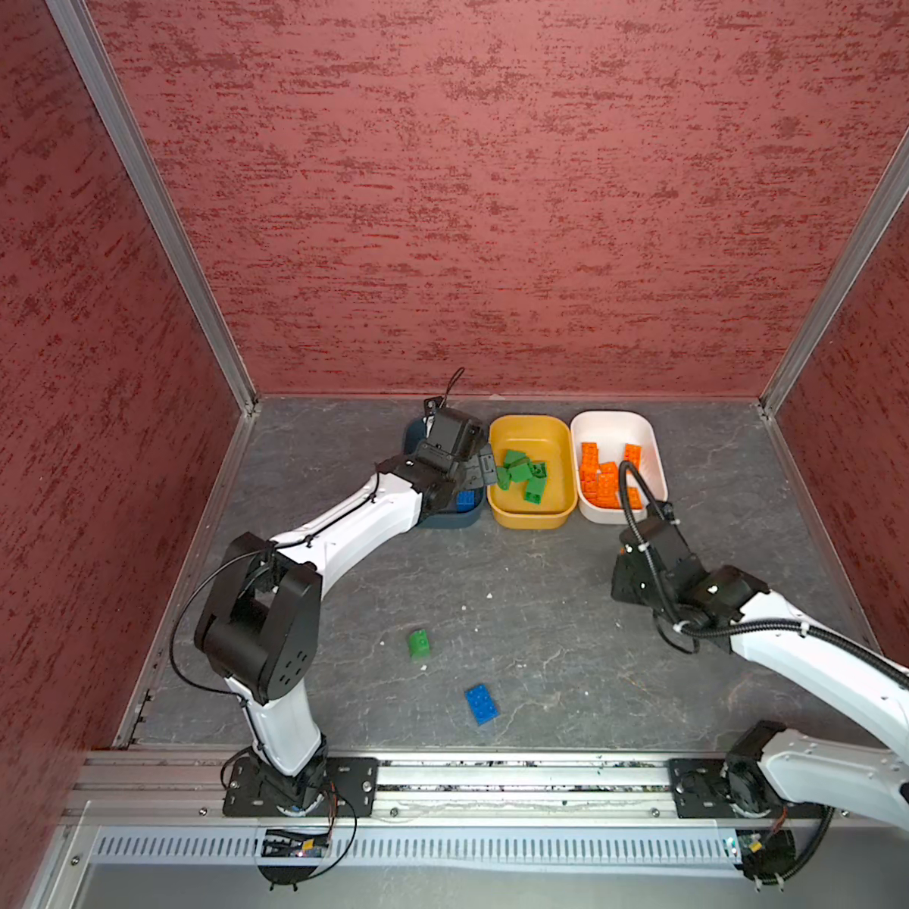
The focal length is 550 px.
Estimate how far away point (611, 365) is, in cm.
119.5
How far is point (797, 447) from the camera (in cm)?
118.1
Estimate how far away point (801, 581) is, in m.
0.966
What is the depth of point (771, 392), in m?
1.227
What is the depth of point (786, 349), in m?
1.161
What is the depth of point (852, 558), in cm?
101.0
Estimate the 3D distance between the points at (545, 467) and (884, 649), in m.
0.660
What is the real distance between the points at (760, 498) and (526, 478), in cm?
46.3
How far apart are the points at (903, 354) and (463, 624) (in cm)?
84.0
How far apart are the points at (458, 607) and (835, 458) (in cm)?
77.6
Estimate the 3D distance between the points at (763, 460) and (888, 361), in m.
0.295
